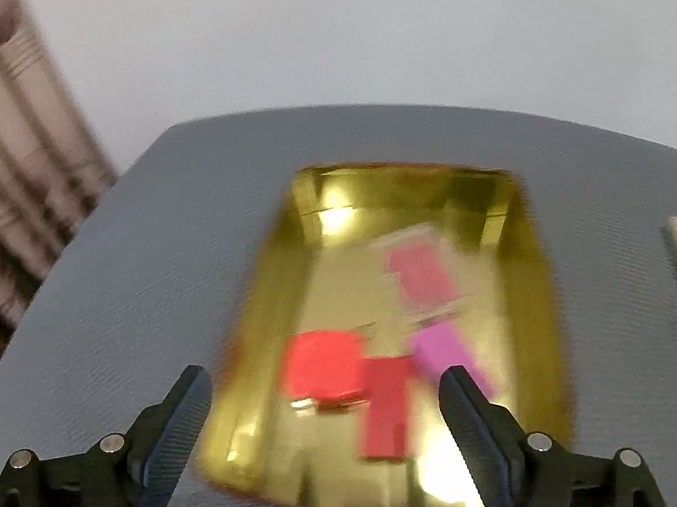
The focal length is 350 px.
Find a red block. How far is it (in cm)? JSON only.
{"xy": [388, 414], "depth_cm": 17.3}
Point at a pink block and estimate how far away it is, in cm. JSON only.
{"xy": [445, 357], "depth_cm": 19.0}
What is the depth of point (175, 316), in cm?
25.9
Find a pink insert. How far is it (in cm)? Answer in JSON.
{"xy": [422, 270], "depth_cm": 22.6}
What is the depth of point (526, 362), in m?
0.18
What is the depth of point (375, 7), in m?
0.32
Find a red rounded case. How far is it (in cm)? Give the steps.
Location: (322, 365)
Edge pixels: (284, 367), (363, 367)
Span in the image = 363 − 284 = 79 px
Actual span ≈ 4.5 cm
Distance = focal length × actual span / span in the image = 350 × 4.5 / 79 = 19.9 cm
